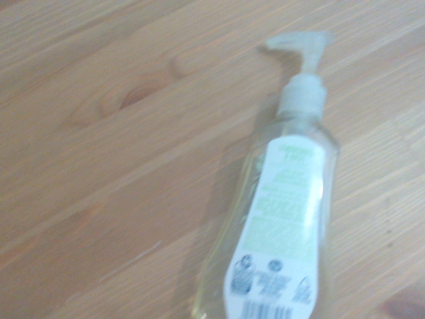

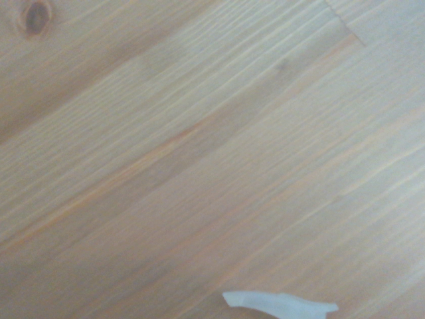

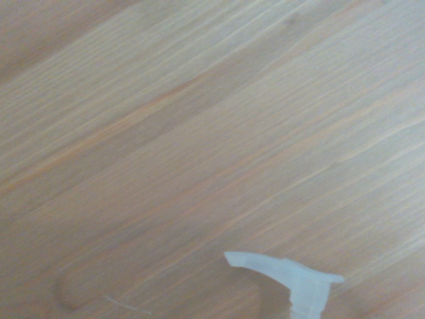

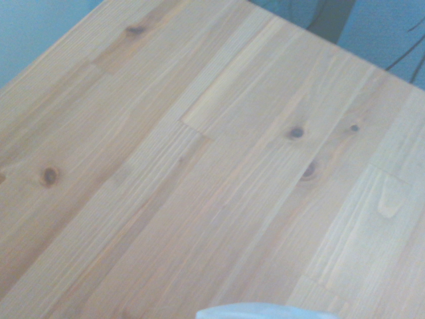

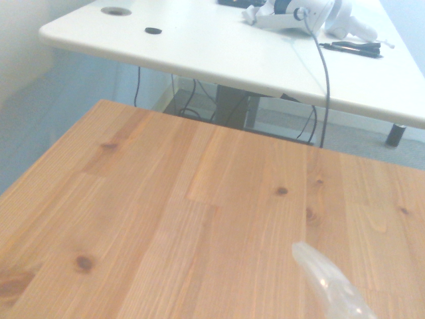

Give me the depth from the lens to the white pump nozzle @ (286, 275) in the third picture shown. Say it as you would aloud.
seventeen centimetres
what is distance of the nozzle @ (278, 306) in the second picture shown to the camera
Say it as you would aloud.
seventeen centimetres
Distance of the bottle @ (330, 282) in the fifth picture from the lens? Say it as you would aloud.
thirty-nine centimetres
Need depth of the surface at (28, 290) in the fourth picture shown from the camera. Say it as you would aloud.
thirty-five centimetres
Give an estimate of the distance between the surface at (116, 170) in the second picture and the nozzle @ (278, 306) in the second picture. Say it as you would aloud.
ten centimetres
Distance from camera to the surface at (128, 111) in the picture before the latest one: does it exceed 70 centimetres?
no
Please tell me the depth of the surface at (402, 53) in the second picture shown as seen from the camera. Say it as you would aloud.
twenty-one centimetres
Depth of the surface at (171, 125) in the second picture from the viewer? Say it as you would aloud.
twenty centimetres
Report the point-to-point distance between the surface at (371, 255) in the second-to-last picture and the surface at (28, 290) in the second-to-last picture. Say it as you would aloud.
thirty-one centimetres
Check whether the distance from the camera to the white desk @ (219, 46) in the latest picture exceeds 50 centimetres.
yes
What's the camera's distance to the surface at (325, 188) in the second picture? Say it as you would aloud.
nineteen centimetres
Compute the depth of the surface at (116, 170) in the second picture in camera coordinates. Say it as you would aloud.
twenty centimetres
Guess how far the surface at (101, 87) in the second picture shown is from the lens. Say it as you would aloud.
twenty-one centimetres
